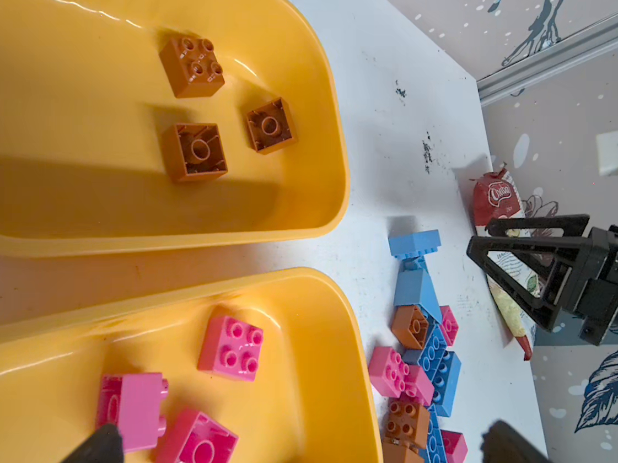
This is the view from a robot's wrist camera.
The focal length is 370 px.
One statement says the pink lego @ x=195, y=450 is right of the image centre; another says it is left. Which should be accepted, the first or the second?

the second

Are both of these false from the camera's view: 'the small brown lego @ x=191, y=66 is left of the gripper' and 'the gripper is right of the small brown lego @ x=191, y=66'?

no

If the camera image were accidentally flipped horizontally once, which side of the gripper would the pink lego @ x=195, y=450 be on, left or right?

right

